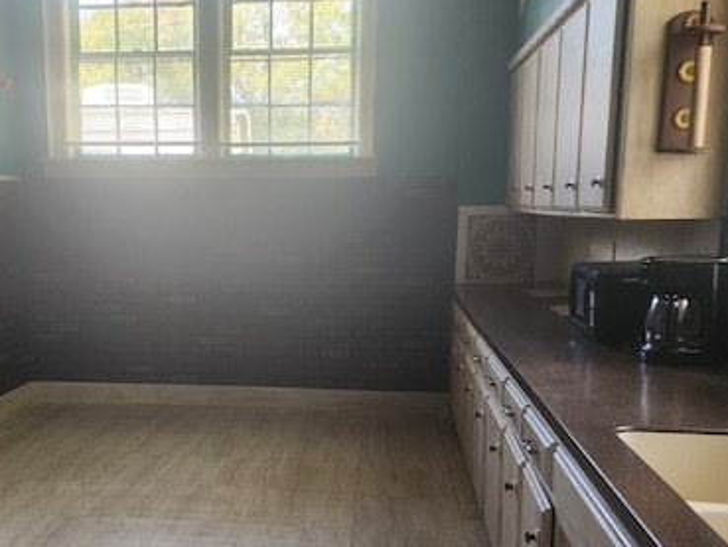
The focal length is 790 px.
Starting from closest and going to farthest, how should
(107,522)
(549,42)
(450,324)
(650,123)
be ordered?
(650,123)
(107,522)
(549,42)
(450,324)

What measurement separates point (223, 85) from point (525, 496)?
142 inches

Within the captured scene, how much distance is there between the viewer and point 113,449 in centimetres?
405

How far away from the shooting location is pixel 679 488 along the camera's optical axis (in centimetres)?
173

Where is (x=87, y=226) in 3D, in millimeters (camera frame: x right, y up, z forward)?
(-1768, 306, 4925)

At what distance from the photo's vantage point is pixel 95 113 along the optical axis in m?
5.02

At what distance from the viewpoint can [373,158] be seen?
4.93 metres

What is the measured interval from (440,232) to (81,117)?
2401mm

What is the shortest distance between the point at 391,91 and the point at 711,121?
2.68 meters

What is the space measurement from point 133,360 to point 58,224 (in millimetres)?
999

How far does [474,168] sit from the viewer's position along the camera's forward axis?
16.2 ft

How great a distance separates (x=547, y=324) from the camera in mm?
3202

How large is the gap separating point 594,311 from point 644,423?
0.99m

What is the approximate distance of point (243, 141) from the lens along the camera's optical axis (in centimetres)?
500

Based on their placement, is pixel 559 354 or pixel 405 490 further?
pixel 405 490

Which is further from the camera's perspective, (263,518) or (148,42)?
(148,42)

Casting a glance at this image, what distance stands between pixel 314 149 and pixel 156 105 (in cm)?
105

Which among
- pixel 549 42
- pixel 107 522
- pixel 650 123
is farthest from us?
pixel 549 42

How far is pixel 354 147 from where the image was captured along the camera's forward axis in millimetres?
4981

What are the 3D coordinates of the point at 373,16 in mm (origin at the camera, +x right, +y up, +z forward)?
(41, 1522, 4910)

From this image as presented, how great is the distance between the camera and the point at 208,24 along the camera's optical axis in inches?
194

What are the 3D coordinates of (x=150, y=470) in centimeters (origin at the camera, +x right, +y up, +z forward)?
(-104, -97, 372)

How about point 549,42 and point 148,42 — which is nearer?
point 549,42
